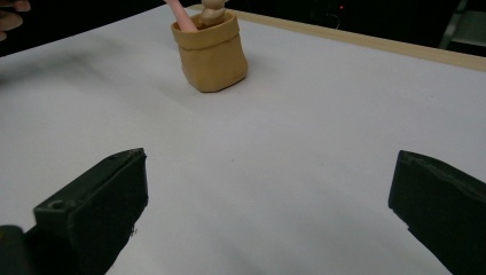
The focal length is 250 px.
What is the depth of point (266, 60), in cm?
36.4
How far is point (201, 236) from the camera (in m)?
0.18
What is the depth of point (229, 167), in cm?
22.2
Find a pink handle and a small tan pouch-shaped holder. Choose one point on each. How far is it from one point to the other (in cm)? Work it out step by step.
Pink handle: at (186, 24), depth ≈ 28.6 cm
Small tan pouch-shaped holder: at (214, 64), depth ≈ 29.0 cm
Gap in the image plane ≈ 5.6 cm
Depth gap = 29.0 − 28.6 = 0.4 cm
Straight-line distance = √(gap in the image plane² + depth gap²) = √(5.6² + 0.4²) = 5.6 cm
